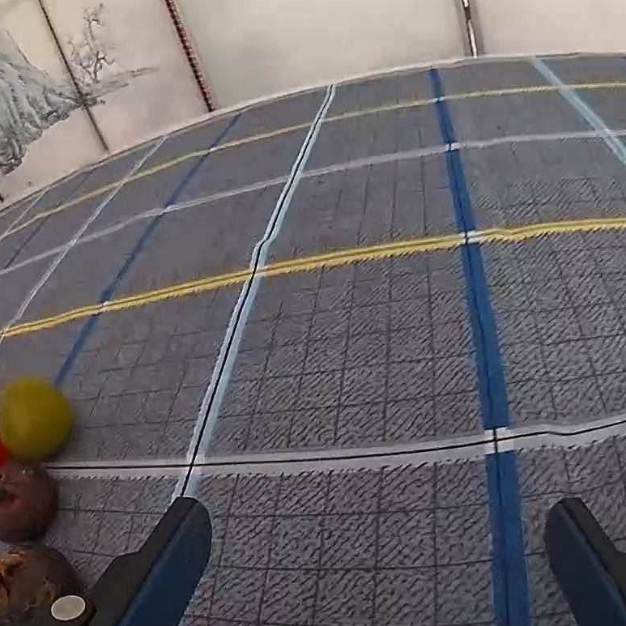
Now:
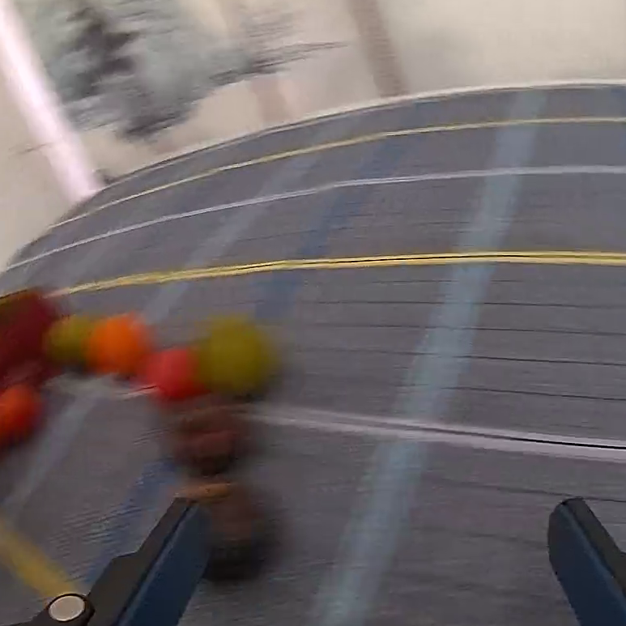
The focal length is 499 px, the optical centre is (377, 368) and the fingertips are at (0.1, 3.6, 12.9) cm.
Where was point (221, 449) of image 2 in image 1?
[25, 515]
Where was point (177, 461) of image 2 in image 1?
out of view
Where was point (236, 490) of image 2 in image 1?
[35, 557]
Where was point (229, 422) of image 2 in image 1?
[28, 487]
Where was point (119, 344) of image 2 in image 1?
out of view
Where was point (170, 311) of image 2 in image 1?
out of view
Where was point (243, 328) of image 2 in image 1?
[42, 385]
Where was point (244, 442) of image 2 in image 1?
[51, 505]
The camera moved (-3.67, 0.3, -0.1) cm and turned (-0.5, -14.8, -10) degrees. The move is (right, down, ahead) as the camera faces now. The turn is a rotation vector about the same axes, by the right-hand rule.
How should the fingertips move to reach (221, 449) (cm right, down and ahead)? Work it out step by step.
In image 1: (25, 515)
Lens distortion: too large to triangulate
Depth by eye ≈ 18.0 cm
Right of the camera ≈ -5.9 cm
Down from the camera ≈ 3.1 cm
From the fingertips = (right, down, depth) - fingertips = (-5.9, 3.1, 18.0) - (0.1, 3.6, 12.9) = (-6.0, -0.5, 5.1) cm
Between the fingers? no
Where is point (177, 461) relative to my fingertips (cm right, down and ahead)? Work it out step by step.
In image 1: out of view, so can't triangulate
Depth by eye ≈ 18.0 cm
Right of the camera ≈ -7.8 cm
Down from the camera ≈ 3.6 cm
From the fingertips = (right, down, depth) - fingertips = (-7.8, 3.6, 18.0) - (0.1, 3.6, 12.9) = (-7.9, 0.0, 5.1) cm
Between the fingers? no
